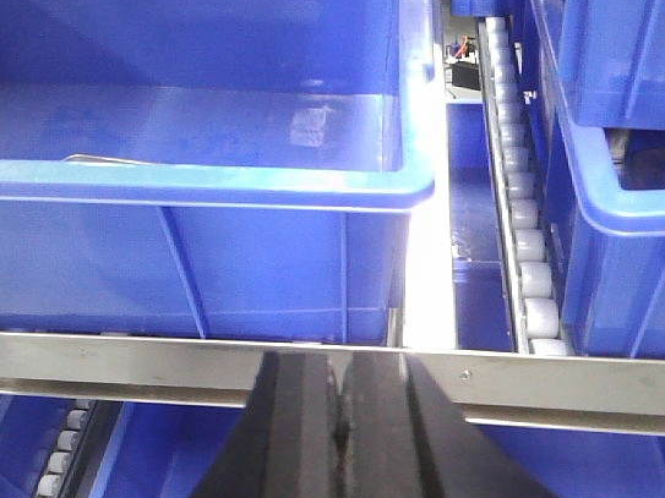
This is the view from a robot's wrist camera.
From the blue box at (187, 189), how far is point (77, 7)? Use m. 0.380 metres.
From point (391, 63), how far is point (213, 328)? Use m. 0.286 metres.
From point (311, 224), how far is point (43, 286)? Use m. 0.198 metres.
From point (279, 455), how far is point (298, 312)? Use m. 0.330 metres.
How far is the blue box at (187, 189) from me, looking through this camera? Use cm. 31.2 centimetres.
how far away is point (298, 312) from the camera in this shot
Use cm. 41.5 centimetres.
